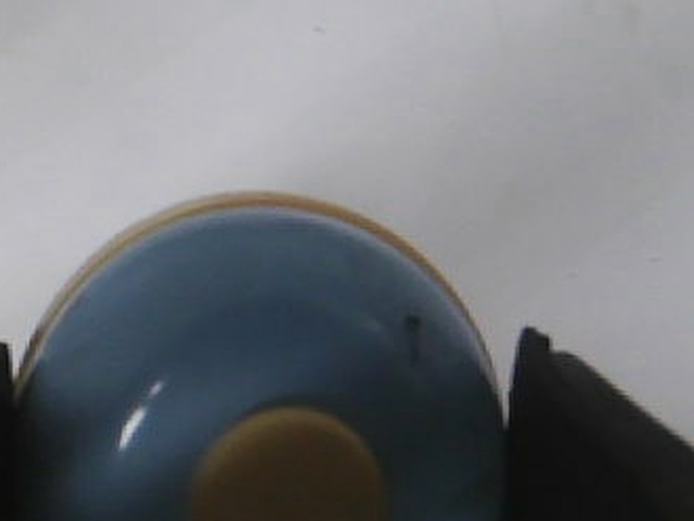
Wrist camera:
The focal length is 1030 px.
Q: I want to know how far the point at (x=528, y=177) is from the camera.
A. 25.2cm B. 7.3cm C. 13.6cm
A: A.
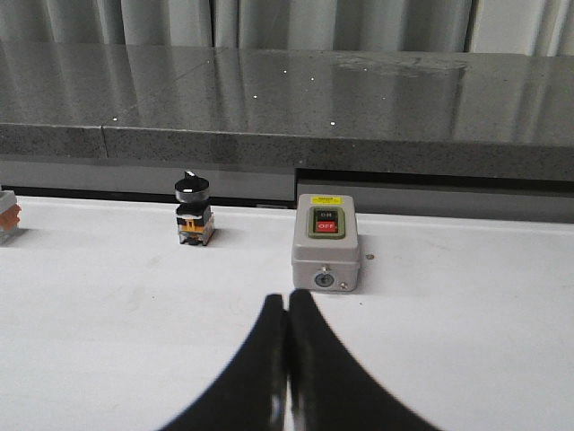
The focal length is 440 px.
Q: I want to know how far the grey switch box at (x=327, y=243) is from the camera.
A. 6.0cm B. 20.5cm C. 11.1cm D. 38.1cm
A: D.
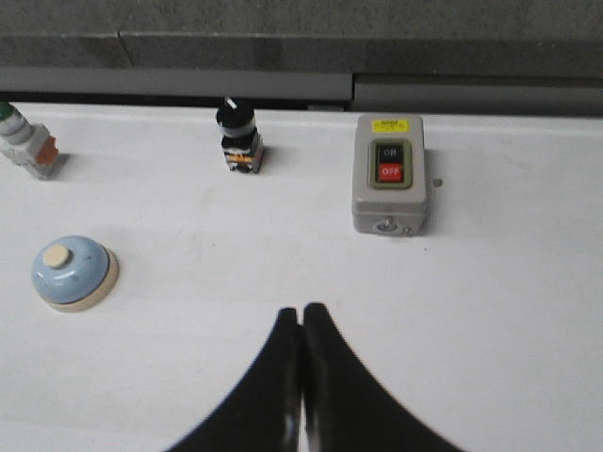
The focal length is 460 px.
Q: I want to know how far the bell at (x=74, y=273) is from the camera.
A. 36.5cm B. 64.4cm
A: A.
